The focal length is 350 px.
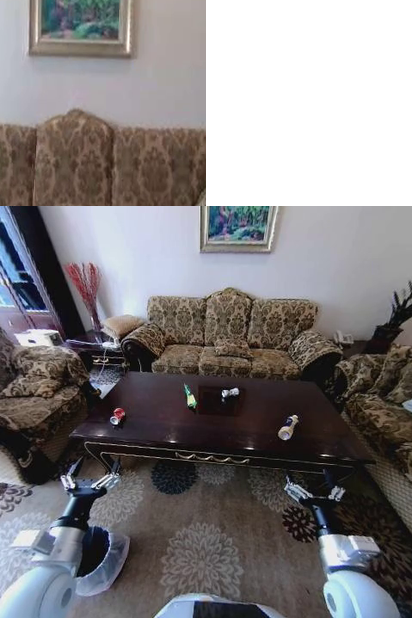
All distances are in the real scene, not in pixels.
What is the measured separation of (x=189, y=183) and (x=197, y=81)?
68.3 cm

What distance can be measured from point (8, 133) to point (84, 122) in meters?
0.539

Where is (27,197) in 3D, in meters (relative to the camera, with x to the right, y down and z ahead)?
(-0.516, 0.483, 2.291)

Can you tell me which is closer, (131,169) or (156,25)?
(131,169)

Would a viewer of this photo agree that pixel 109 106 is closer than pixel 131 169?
No

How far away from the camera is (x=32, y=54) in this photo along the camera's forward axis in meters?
2.684

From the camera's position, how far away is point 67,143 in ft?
7.734

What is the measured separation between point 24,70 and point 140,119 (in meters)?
0.934

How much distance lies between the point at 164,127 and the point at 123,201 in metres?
0.631

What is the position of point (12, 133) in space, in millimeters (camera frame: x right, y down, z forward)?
(-636, 160, 2401)

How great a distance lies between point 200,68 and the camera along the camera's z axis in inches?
106.35

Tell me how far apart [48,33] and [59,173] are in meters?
0.855

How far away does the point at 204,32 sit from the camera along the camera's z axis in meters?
2.718

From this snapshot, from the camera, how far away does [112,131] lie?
243.4 cm

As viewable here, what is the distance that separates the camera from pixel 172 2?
2.730 m

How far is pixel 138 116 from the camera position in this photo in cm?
267.4

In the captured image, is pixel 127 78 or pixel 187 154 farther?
pixel 127 78

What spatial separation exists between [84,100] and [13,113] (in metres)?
0.557

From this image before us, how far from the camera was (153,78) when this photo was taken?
8.841 feet

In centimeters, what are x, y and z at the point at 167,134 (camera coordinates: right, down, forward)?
(44.2, 16.5, 239.0)

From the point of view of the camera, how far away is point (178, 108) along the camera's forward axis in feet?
8.795
